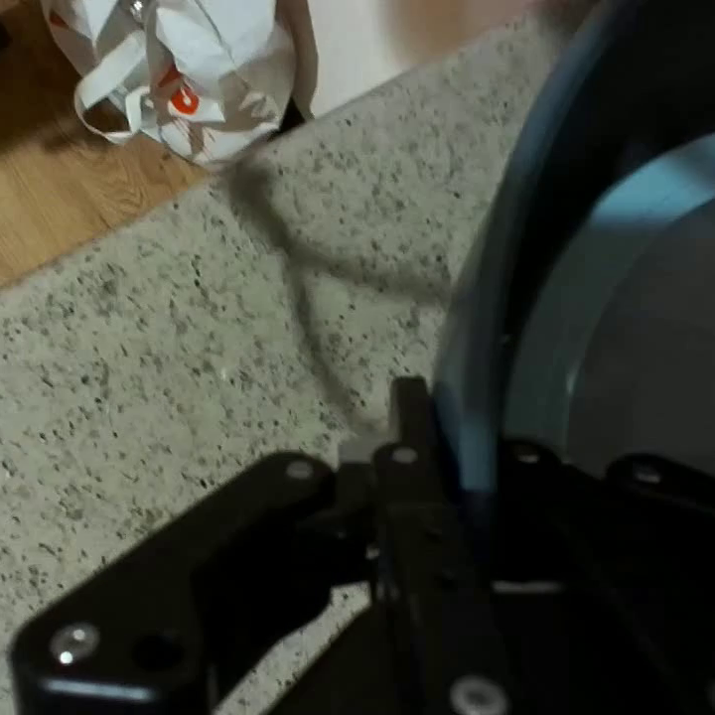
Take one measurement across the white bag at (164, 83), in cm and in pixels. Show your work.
Actual size ~ 25.8 cm
Endpoints: (78, 83), (292, 83)
Size in pixels = 292 - 78 = 214 px
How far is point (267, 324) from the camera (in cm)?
30.7
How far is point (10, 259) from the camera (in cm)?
108.9
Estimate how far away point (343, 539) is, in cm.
12.1
